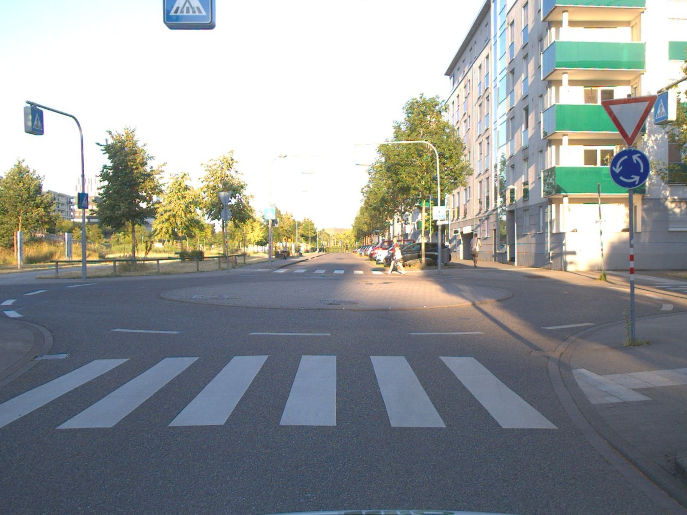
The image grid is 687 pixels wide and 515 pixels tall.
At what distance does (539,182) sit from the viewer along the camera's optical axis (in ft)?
122

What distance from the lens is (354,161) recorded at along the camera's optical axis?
109 feet

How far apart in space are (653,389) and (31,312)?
574 inches

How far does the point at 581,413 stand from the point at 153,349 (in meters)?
6.96

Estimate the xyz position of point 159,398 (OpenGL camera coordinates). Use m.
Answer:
(-1.95, -1.42, -7.40)

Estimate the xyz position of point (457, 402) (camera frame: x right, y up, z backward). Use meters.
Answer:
(1.19, -1.44, -7.21)

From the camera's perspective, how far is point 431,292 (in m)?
21.4

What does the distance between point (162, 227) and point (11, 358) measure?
42496 millimetres

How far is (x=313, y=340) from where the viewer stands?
11.7m

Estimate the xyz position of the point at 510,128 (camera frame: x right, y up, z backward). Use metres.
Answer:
(10.55, 7.79, -43.52)

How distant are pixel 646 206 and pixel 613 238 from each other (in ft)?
7.98

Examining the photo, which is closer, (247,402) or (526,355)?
(247,402)

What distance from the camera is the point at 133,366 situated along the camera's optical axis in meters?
9.60

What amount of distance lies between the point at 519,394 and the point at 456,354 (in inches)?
108

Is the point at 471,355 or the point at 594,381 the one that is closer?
the point at 594,381

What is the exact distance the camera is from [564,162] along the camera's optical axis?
1301 inches

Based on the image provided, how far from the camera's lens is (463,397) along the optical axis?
750 centimetres

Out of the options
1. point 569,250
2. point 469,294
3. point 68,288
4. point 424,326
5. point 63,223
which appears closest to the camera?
point 424,326

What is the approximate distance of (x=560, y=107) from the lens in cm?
3235

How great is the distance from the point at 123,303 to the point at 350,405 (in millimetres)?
13105

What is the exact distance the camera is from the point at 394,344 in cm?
1132

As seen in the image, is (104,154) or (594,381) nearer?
(594,381)

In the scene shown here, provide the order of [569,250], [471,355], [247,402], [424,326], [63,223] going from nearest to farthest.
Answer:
[247,402], [471,355], [424,326], [569,250], [63,223]
